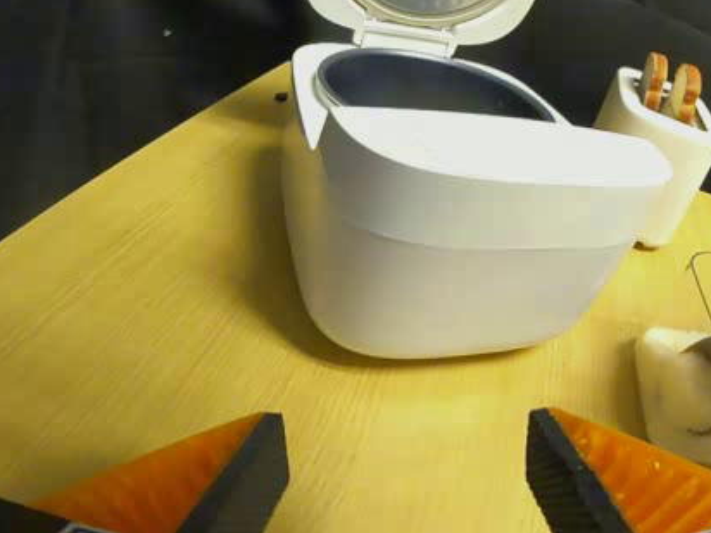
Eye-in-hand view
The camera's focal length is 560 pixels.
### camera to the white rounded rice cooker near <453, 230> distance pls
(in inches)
11.3 inches

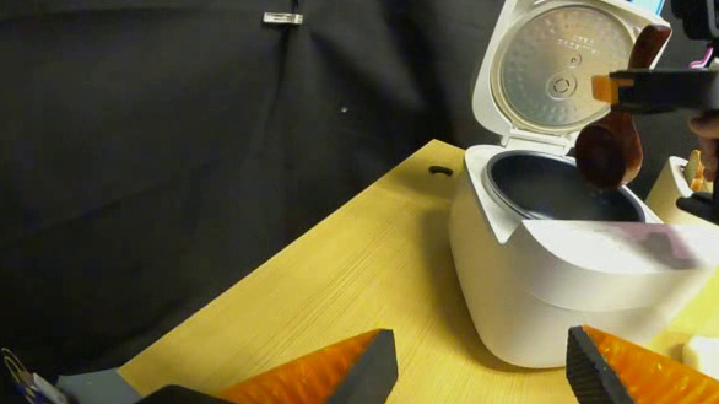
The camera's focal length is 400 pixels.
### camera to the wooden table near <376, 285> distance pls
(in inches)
17.3 inches

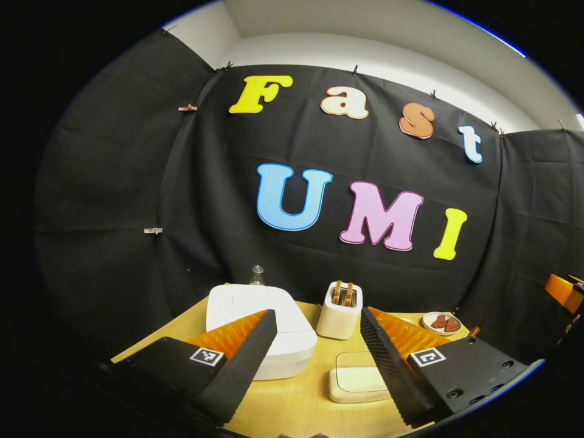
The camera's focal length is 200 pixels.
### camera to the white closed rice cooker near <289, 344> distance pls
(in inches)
11.9 inches

